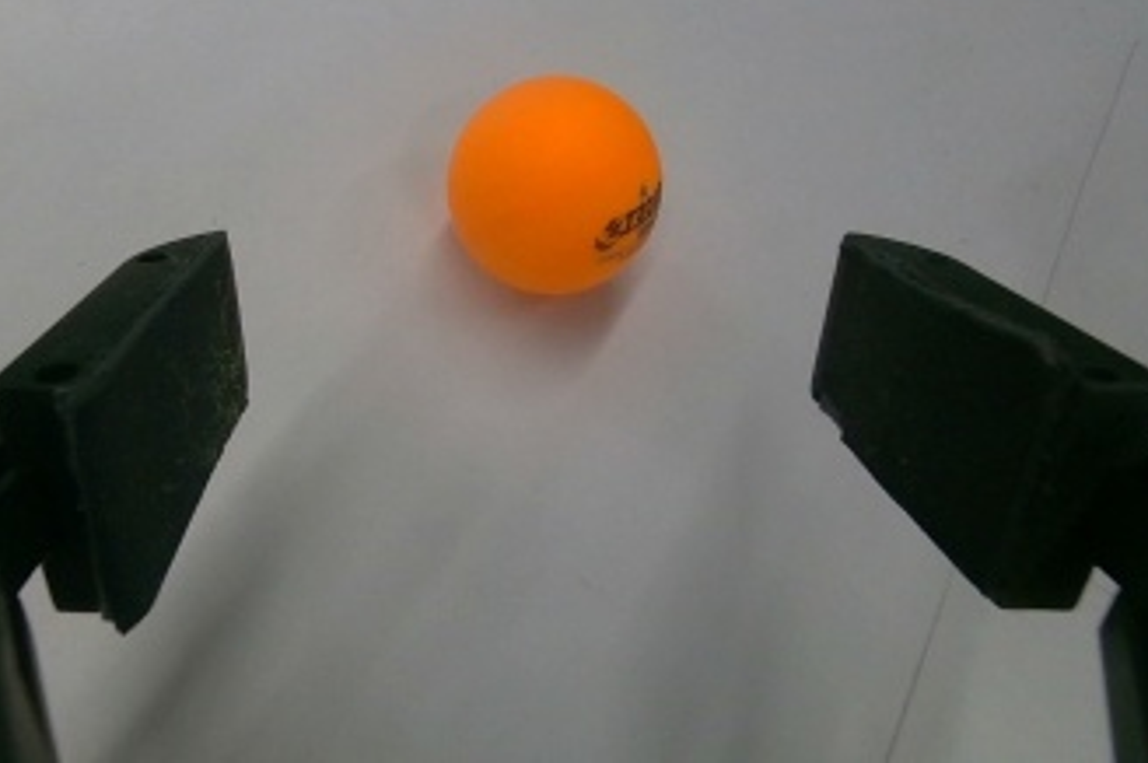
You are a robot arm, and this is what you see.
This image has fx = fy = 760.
**Question:** Wider than 80mm? I mean the orange ball.
**Answer:** no

